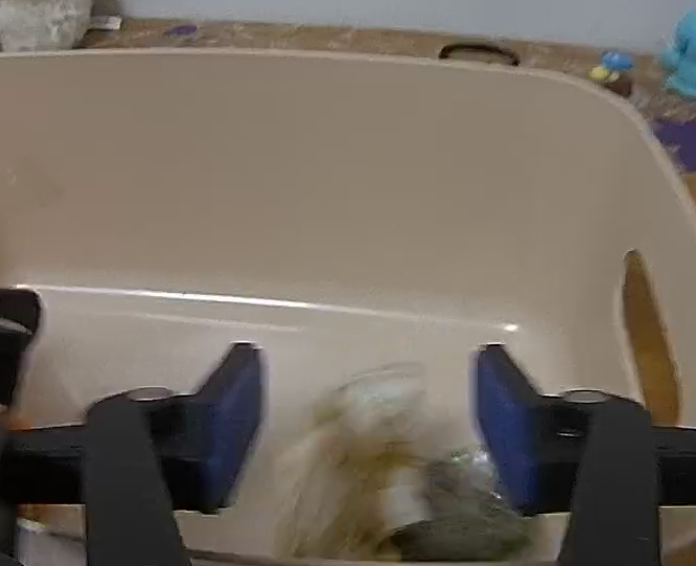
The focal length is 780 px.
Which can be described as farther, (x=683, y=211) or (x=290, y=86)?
(x=290, y=86)

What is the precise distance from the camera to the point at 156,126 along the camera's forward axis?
0.301m

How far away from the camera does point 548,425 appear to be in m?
0.104

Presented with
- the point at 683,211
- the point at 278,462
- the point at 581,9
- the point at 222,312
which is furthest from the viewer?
the point at 581,9

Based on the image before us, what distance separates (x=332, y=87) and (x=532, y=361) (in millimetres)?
135

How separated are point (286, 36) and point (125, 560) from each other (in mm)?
576

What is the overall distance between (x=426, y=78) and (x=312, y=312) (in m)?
0.114

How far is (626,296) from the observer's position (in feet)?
0.819

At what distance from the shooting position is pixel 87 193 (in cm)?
32.1

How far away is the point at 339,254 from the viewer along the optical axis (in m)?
0.325

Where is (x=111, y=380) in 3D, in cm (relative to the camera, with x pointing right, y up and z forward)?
(-9.7, -4.1, 30.9)

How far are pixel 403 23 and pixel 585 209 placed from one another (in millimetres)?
381

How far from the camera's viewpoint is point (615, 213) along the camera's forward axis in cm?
25.5

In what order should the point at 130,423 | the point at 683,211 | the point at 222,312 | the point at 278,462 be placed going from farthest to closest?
the point at 222,312 → the point at 278,462 → the point at 683,211 → the point at 130,423

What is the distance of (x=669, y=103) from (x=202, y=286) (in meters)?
0.358

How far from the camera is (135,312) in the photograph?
1.110ft

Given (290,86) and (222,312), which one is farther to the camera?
(222,312)

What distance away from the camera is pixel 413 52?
1.851ft

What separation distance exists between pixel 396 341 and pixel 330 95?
105 mm

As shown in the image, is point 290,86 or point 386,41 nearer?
point 290,86

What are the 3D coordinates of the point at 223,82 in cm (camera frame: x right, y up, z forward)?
(-4.8, 7.6, 28.7)

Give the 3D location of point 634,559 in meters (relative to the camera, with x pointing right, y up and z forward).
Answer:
(0.025, -0.026, 0.064)

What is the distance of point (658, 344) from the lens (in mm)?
236
